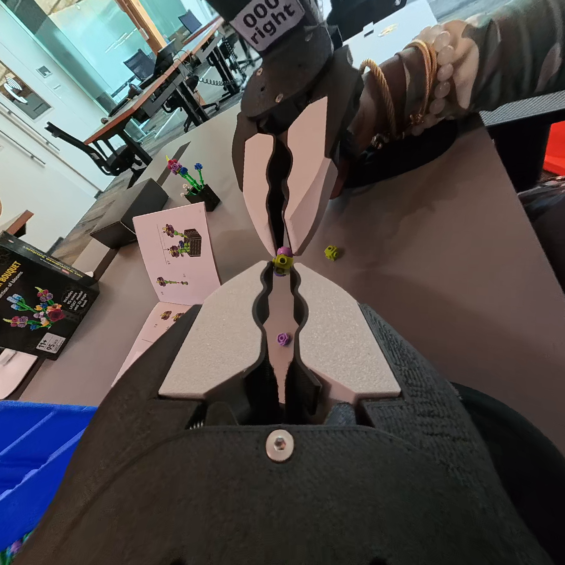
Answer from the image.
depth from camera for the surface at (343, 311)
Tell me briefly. The depth is 3.6 in.
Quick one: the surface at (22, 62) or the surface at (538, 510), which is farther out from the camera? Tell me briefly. I'd go with the surface at (22, 62).
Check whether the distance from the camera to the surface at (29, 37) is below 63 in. no
